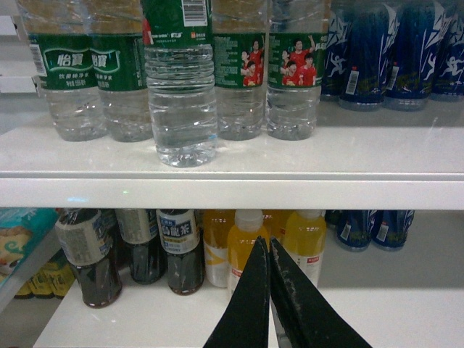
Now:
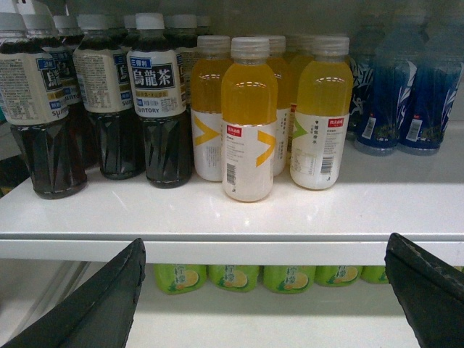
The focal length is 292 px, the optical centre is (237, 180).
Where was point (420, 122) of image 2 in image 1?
[387, 227]
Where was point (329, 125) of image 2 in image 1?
[308, 262]
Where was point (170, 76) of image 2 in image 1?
[188, 228]
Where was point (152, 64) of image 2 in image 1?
[176, 224]
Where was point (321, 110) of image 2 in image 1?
[302, 252]
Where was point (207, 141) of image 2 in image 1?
[216, 264]
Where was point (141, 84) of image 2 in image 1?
[168, 234]
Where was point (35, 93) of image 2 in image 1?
[91, 245]
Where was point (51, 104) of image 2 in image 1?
[100, 247]
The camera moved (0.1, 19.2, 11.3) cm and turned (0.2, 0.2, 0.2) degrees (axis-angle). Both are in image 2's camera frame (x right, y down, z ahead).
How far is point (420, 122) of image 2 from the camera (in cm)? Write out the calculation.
Match in image 1: (387, 227)
Lens distortion: small
Without the rotation = (387, 227) rotated by (-0.2, -0.2, -0.2) degrees = (386, 227)
Shift in y = 227 - 122 = 105 px
Pixels from centre = 227 - 180 = 47 px
Depth = (focal length * move down - pixels from centre * move ahead) / shift = (292 * 19.2 - 47 * 11.3) / 105 = (5606.4 - 531.1) / 105 = 5075.3 / 105 = 48.3 cm
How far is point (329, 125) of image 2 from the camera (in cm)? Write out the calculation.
Match in image 1: (308, 262)
Lens distortion: small
Without the rotation = (308, 262) rotated by (-0.2, -0.2, -0.2) degrees = (307, 263)
Shift in y = 263 - 125 = 138 px
Pixels from centre = 263 - 180 = 83 px
Depth = (focal length * move down - pixels from centre * move ahead) / shift = (292 * 19.2 - 83 * 11.3) / 138 = (5606.4 - 937.9) / 138 = 4668.5 / 138 = 33.8 cm
